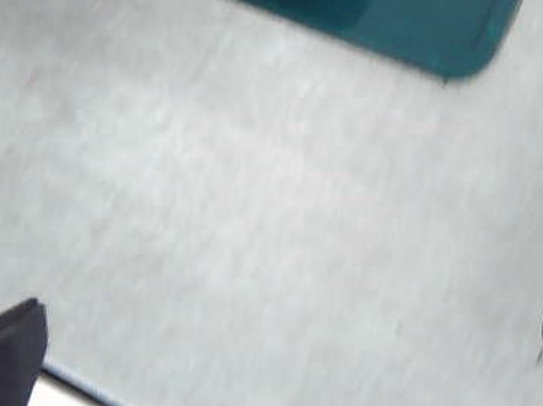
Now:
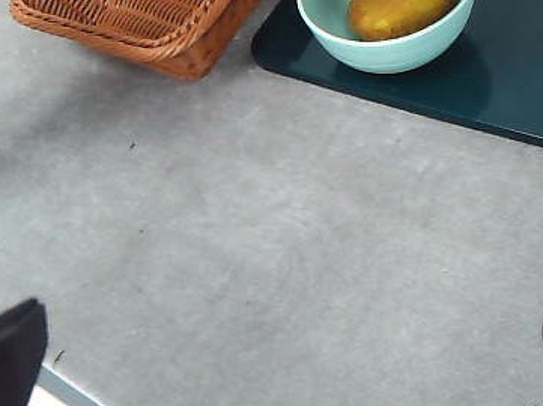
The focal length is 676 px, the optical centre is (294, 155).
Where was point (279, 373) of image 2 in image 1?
[168, 302]
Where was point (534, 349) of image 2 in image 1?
[399, 278]
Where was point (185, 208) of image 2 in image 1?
[56, 126]
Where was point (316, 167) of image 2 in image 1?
[196, 84]
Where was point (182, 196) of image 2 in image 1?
[51, 112]
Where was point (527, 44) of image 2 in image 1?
out of view
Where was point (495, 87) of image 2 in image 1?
[379, 2]
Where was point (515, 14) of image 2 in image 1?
out of view
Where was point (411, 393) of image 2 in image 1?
[292, 318]
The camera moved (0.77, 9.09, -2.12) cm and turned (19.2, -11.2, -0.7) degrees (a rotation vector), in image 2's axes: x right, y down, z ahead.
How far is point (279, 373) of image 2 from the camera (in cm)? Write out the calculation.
In image 1: (168, 302)
Lens distortion: small
Without the rotation = (168, 302) rotated by (-19.2, 11.2, 0.7) degrees = (291, 563)
Disparity in y = 563 - 373 = 190 px
Pixels from centre = 563 - 155 = 408 px
Depth = (focal length · move down - pixels from centre · move ahead) / disparity = (676 · 9.09 - 408 · (-2.12)) / 190 = (6144.84 - (-864.96)) / 190 = 7009.8 / 190 = 36.9 cm
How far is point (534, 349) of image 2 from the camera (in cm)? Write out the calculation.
In image 1: (399, 278)
Lens distortion: small
Without the rotation = (399, 278) rotated by (-19.2, 11.2, 0.7) degrees = (563, 556)
Disparity in y = 556 - 349 = 207 px
Pixels from centre = 556 - 155 = 401 px
Depth = (focal length · move down - pixels from centre · move ahead) / disparity = (676 · 9.09 - 401 · (-2.12)) / 207 = (6144.84 - (-850.12)) / 207 = 6994.96 / 207 = 33.8 cm
